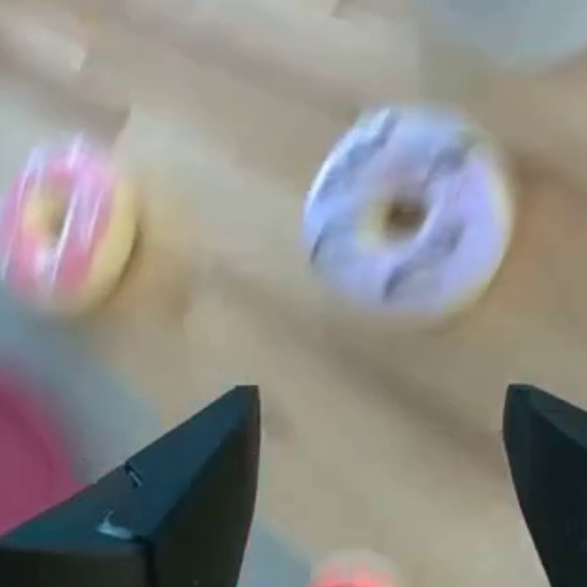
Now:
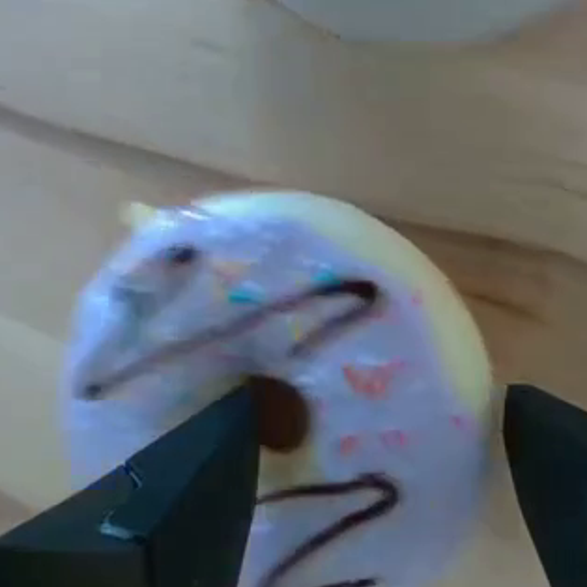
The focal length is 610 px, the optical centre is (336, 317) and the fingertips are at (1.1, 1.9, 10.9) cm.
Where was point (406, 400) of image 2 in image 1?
[468, 205]
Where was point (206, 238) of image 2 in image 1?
[400, 113]
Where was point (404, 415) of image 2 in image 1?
[466, 211]
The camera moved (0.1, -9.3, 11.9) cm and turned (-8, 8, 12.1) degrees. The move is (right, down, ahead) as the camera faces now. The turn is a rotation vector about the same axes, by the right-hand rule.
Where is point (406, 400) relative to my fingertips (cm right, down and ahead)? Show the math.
Same point in image 1: (468, 205)
Lens distortion: small
Corrected for the turn = (468, 205) rotated by (8, -8, -12.1) degrees = (349, 100)
Parallax in y = 100 - 400 = -300 px
Pixels from centre = 100 - 317 = -217 px
Depth = (focal length * move down - pixels from centre * move ahead) / parallax = (610 * (-9.3) - (-217) * 11.9) / (-300) = (-5673 - (-2582.3)) / (-300) = -3090.7 / (-300) = 10.3 cm
Right of the camera = (x - centre x) * depth / focal length = (406 - 336) * 10.3 / 610 = 1.2 cm
Down from the camera = (y - centre y) * depth / focal length = (400 - 317) * 10.3 / 610 = 1.4 cm
Offset = (right, down, depth) - fingertips = (1.2, 1.4, 10.3) - (1.1, 1.9, 10.9) = (0.1, -0.5, -0.6) cm
Between the fingers? yes
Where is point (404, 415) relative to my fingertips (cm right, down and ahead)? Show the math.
Same point in image 1: (466, 211)
Lens distortion: small
Corrected for the turn = (466, 211) rotated by (8, -8, -12.1) degrees = (348, 107)
Parallax in y = 107 - 415 = -308 px
Pixels from centre = 107 - 317 = -210 px
Depth = (focal length * move down - pixels from centre * move ahead) / parallax = (610 * (-9.3) - (-210) * 11.9) / (-308) = (-5673 - (-2499)) / (-308) = -3174 / (-308) = 10.3 cm
Right of the camera = (x - centre x) * depth / focal length = (404 - 336) * 10.3 / 610 = 1.1 cm
Down from the camera = (y - centre y) * depth / focal length = (415 - 317) * 10.3 / 610 = 1.7 cm
Offset = (right, down, depth) - fingertips = (1.1, 1.7, 10.3) - (1.1, 1.9, 10.9) = (0.0, -0.2, -0.6) cm
Between the fingers? yes
